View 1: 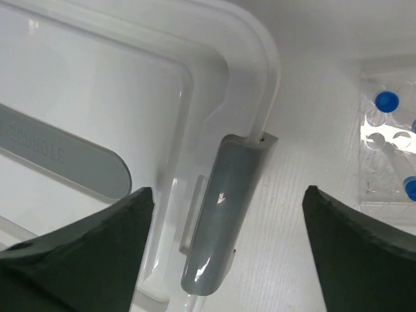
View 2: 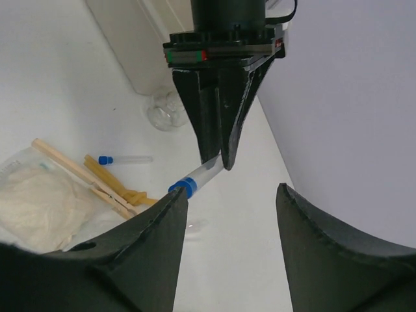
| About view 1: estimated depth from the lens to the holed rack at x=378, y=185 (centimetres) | 25.7 |
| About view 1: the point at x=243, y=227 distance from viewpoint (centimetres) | 32.7 |
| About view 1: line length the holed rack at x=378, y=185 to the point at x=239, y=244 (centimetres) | 16.9 |
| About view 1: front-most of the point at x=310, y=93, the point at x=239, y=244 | point at x=310, y=93 |
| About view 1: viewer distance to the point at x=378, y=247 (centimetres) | 7.2 |
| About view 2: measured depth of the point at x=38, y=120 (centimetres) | 39.6 |
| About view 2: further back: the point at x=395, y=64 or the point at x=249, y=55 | point at x=395, y=64 |
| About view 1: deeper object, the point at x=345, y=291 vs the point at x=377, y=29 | point at x=377, y=29 |
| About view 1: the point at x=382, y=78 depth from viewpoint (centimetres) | 23.1 |
